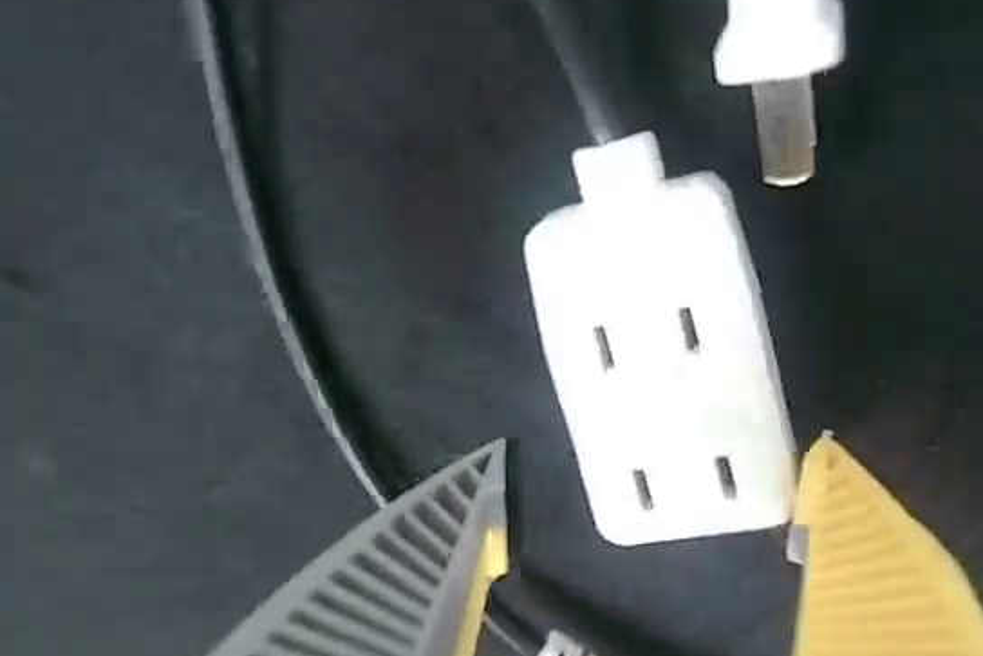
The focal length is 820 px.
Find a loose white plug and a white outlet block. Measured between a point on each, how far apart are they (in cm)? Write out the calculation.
Loose white plug: pixel (777, 26), depth ~ 9.5 cm
White outlet block: pixel (658, 378), depth ~ 11.2 cm
Gap across the image ~ 4.3 cm
Depth gap = 11.2 - 9.5 = 1.7 cm
Distance = sqrt(gap across the image**2 + depth gap**2) = sqrt(4.3**2 + 1.7**2) = 4.6 cm
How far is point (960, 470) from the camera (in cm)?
12.9
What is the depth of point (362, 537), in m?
0.10
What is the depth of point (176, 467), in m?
0.16
